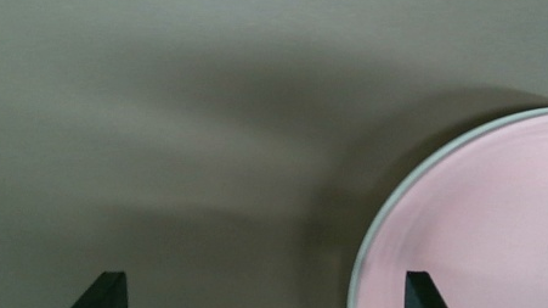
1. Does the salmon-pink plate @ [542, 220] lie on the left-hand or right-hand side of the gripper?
Hmm, right.
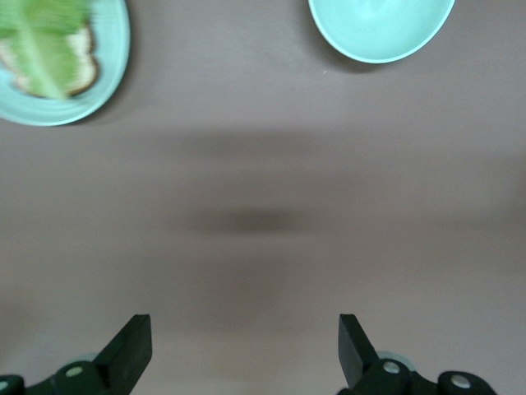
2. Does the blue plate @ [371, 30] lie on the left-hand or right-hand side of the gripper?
Hmm, right.
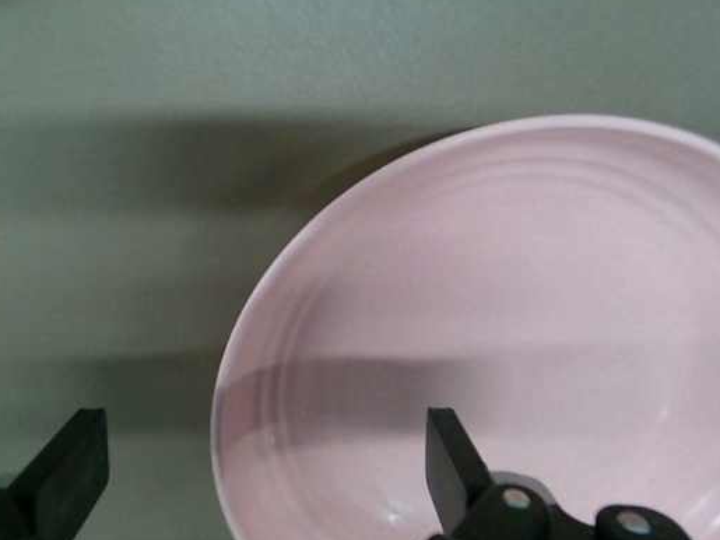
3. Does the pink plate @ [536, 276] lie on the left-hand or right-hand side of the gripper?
Hmm, right.
